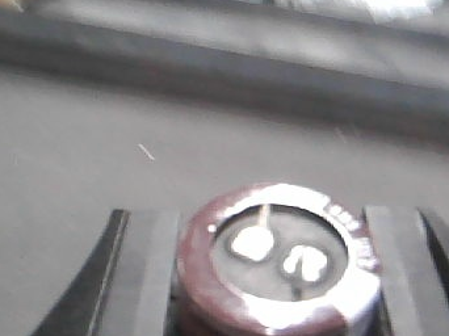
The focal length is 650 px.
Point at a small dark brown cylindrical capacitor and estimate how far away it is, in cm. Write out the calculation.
Position in the image: (277, 265)
Edges: (180, 299), (376, 299)
Apparent span = 376 − 180 = 196 px
Actual span ≈ 2.7 cm
Depth = focal length × actual span / apparent span = 650 × 2.7 / 196 = 9.0 cm
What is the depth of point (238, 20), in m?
0.97
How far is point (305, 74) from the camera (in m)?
0.71
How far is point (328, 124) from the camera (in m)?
0.74
